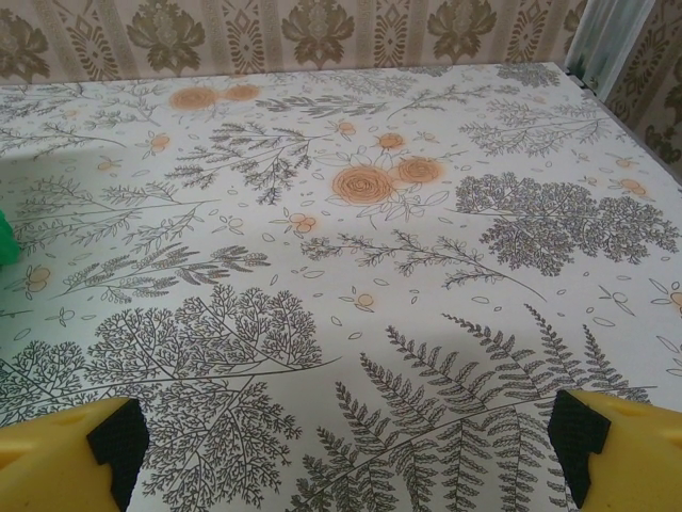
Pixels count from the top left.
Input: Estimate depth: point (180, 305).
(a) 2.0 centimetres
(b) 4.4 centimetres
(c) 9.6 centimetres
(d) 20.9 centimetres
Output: d
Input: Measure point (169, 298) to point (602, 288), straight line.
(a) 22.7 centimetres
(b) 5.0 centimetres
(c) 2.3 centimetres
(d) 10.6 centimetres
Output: a
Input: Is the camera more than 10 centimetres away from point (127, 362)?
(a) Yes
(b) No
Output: a
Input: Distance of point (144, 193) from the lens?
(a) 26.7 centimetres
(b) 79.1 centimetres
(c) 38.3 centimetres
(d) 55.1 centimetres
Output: a
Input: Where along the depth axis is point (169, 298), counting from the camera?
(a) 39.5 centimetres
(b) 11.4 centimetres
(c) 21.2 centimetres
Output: c
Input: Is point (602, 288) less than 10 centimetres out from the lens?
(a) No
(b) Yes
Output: a
